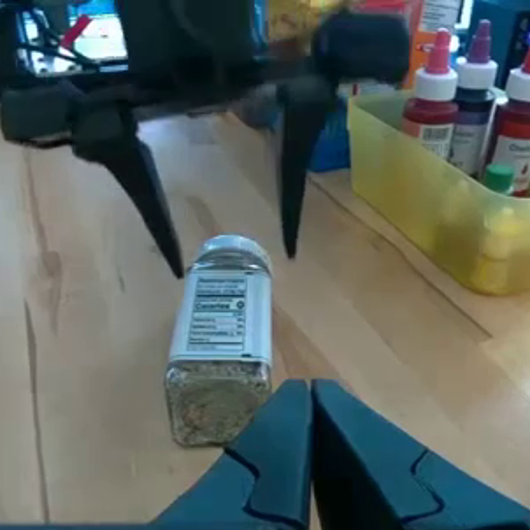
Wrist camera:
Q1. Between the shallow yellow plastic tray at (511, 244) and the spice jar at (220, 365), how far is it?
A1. Roughly 18.3 cm

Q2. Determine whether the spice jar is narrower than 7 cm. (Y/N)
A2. Y

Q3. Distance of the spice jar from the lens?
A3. Roughly 22.4 cm

